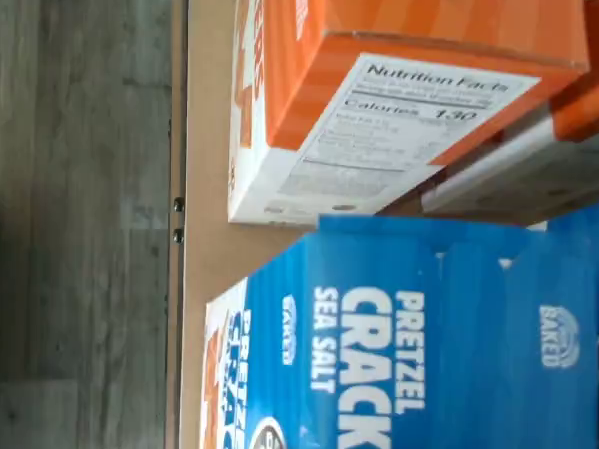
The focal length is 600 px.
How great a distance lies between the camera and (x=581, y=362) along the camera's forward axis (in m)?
0.136

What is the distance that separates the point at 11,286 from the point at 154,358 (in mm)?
254

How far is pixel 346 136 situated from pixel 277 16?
0.045m

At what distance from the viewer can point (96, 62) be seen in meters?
1.092

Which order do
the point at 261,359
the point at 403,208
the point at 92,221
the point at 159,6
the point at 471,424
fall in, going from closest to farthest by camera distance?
the point at 471,424 < the point at 261,359 < the point at 403,208 < the point at 92,221 < the point at 159,6

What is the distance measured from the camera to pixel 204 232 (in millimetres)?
335

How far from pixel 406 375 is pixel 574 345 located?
0.141 ft

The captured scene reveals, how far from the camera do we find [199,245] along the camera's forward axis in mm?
333

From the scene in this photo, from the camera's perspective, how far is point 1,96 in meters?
1.038

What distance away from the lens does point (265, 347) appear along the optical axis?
0.532 ft

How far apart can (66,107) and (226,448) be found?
976 mm

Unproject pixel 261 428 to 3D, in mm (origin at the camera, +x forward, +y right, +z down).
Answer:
(160, -10, 54)

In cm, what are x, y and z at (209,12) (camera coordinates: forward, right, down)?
(36.7, -5.4, -12.7)

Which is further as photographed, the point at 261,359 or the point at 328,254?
the point at 261,359

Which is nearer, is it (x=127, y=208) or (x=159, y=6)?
(x=127, y=208)

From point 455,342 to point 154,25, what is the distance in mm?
1124

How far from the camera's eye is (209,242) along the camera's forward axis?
0.335 metres

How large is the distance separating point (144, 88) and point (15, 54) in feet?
0.722

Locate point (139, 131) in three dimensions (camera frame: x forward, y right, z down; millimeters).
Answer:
(1082, -284, -165)

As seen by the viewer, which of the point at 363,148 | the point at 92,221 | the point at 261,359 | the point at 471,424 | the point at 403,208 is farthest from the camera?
the point at 92,221

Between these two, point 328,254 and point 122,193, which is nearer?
point 328,254

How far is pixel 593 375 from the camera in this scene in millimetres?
136

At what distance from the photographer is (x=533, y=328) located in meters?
0.132
